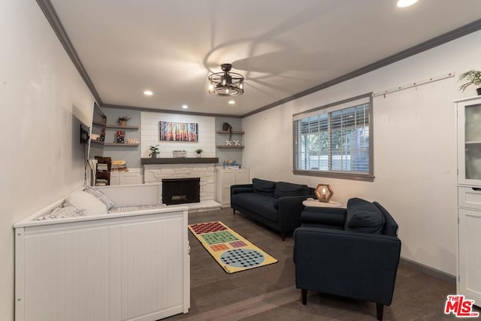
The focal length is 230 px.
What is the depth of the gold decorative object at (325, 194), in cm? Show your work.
Opposite edges: (323, 183), (323, 202)
Actual size ≈ 29.0 cm
Size in the image = 202 - 183 = 19 px
Distance from the camera = focal length · actual size / size in the image = 230 · 29.0 / 19 = 351.1 cm
